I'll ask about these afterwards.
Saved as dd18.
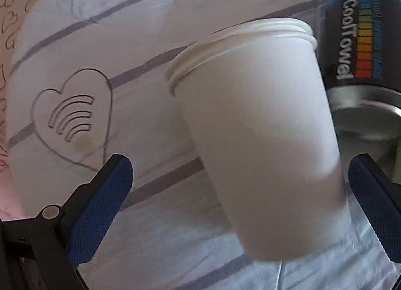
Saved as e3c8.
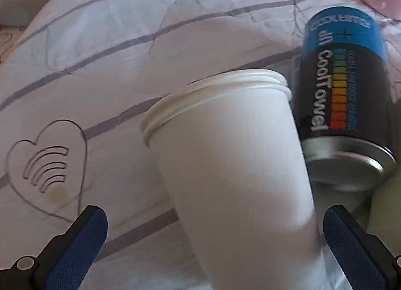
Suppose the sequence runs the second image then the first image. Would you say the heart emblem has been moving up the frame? Yes
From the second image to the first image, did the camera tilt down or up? Down
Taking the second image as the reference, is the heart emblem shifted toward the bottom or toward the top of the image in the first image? Toward the top
